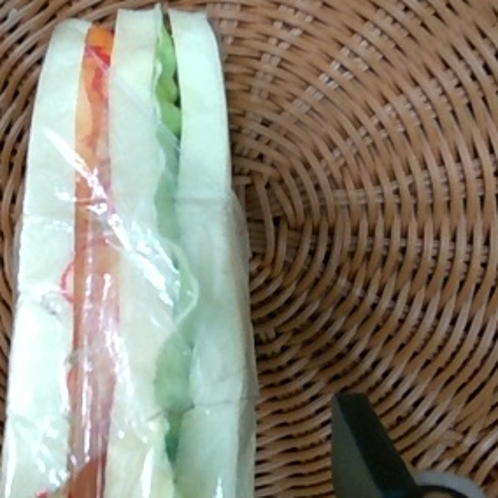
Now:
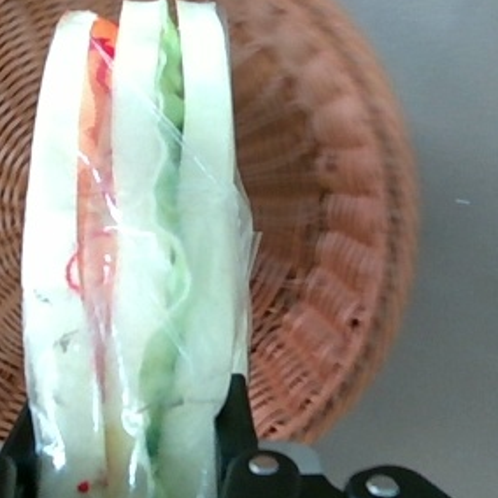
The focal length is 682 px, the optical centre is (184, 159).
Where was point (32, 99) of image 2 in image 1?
hidden
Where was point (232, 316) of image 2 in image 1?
moved
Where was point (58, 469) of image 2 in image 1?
moved
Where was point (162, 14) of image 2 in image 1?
moved
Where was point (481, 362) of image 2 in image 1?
out of view
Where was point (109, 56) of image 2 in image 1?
moved
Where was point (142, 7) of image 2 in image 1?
moved
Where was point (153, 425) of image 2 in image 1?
moved
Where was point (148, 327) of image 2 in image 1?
moved
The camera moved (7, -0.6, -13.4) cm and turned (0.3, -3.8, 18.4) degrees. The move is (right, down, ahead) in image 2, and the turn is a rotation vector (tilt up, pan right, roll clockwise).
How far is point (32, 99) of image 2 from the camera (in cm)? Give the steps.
Match in image 1: hidden, so can't triangulate
Depth ≈ 34.3 cm
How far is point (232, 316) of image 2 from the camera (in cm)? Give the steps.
Match in image 1: it moved, so can't triangulate
Depth ≈ 15.6 cm
